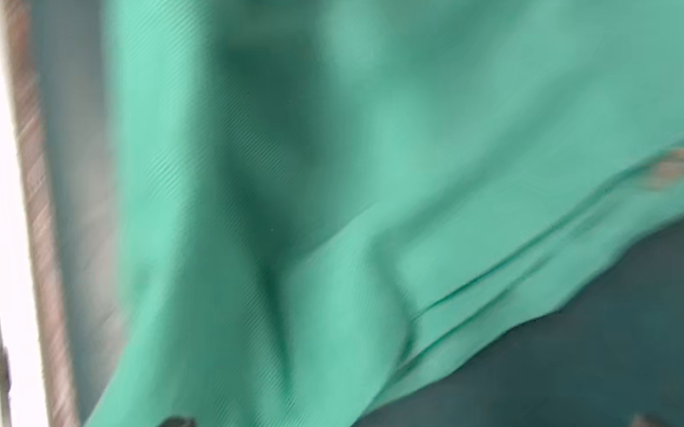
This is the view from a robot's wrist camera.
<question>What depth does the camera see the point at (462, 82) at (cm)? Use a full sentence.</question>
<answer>Seen from the camera, the point at (462, 82) lies at a depth of 29.0cm.</answer>
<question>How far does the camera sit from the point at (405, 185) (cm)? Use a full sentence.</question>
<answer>The distance from the camera to the point at (405, 185) is 28.1cm.</answer>
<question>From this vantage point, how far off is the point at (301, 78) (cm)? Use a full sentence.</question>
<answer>The point at (301, 78) has a depth from the camera of 29.9cm.</answer>
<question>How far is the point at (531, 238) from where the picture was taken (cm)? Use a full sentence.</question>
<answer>The estimated depth of the point at (531, 238) from the camera is 27.5cm.</answer>
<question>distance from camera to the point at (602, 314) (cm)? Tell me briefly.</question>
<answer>The camera is separated from the point at (602, 314) by 27.8cm.</answer>
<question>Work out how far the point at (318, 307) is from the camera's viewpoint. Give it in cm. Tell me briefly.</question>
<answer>From the lens, the point at (318, 307) is about 27.2cm away.</answer>
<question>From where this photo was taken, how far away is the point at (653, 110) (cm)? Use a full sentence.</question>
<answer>The picture puts the point at (653, 110) at a depth of 28.7cm.</answer>
